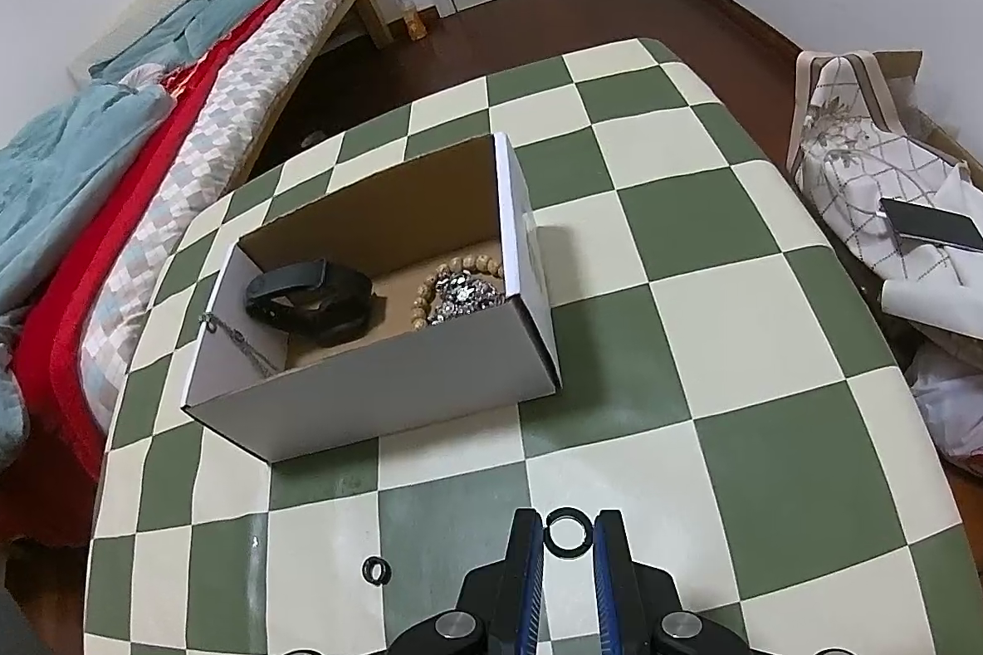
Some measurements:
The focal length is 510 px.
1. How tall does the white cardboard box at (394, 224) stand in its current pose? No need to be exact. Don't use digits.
three inches
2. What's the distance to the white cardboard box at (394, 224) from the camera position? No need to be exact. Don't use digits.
eleven inches
